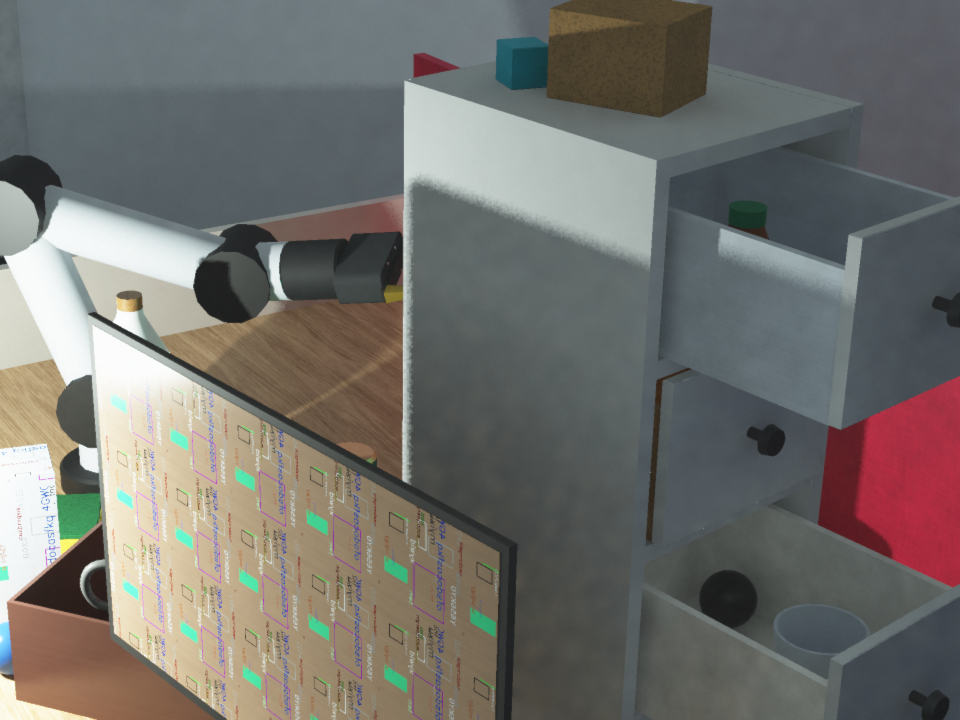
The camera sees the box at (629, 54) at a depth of 1.45 m.
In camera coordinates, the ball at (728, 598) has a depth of 1.66 m.
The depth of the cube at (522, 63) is 1.52 m.
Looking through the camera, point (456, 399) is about 1.61 m away.
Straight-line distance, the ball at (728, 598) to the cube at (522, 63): 0.53 m.
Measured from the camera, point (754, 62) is 4.12 m away.
